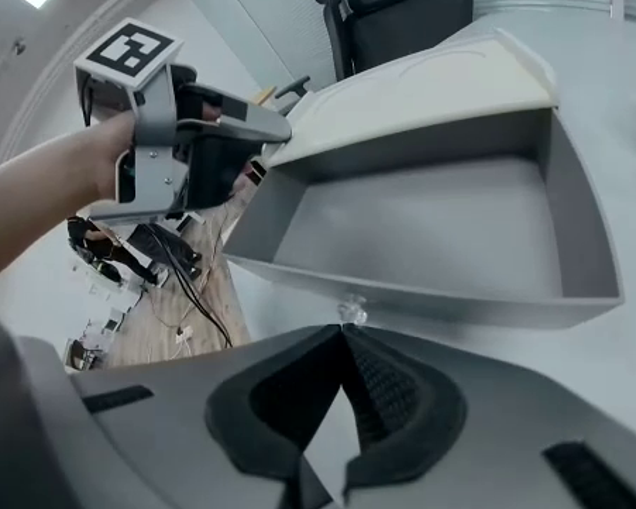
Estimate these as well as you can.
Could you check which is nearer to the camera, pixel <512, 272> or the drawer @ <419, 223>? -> Pixel <512, 272>.
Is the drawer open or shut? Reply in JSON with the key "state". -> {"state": "open"}
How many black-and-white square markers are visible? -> There is one black-and-white square marker.
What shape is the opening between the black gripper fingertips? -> It is roughly a narrow diamond.
